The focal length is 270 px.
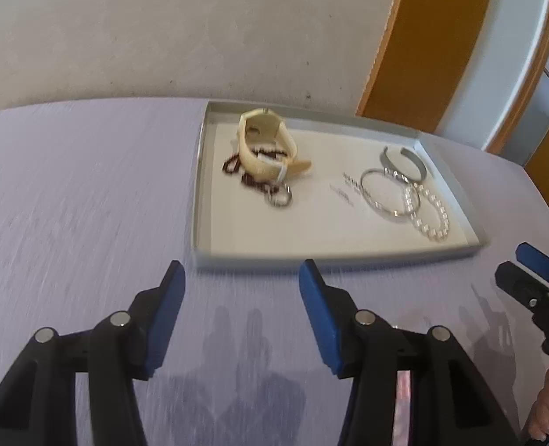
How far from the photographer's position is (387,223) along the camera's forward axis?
244 mm

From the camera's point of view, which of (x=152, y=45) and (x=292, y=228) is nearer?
(x=292, y=228)

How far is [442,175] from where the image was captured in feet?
0.99

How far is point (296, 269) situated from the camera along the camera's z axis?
190 millimetres

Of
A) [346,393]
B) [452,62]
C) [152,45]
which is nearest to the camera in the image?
[346,393]

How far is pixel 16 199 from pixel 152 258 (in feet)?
0.55

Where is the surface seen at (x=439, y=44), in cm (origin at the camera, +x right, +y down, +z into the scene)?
(25.0, -24.6, 27.3)

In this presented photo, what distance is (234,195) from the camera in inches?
8.95

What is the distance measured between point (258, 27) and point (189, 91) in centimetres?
13.0

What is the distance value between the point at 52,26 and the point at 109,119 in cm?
18.1

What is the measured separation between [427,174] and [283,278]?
0.25 m

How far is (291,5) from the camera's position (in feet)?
0.81

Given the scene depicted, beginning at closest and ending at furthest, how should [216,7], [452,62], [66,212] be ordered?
[66,212] < [216,7] < [452,62]

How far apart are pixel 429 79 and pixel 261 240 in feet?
1.18

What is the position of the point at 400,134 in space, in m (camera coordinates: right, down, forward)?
(0.178, -0.118, 0.331)

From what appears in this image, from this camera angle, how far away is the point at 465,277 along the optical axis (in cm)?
22.5

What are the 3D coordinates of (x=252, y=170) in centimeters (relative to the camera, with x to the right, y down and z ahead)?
(-1.8, -4.5, 22.8)

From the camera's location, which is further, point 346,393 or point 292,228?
point 292,228

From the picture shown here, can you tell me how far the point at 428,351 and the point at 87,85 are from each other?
0.45 metres

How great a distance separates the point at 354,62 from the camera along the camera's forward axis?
12.45 inches

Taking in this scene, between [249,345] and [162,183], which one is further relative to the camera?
[162,183]

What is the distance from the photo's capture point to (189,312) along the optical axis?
6.37 inches

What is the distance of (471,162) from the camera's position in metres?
0.39
